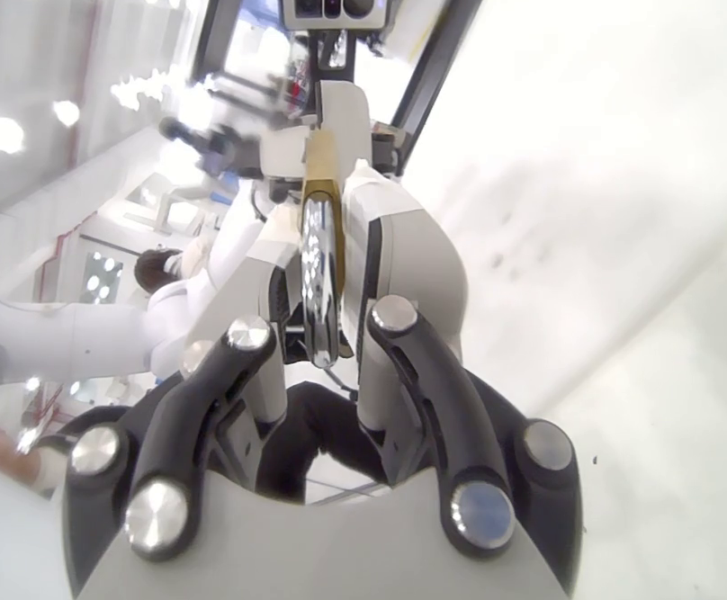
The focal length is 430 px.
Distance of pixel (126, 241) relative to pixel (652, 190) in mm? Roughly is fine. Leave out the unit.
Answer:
5799
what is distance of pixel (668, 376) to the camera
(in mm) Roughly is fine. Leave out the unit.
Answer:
189
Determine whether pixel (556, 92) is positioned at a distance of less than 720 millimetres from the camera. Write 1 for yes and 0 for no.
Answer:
1
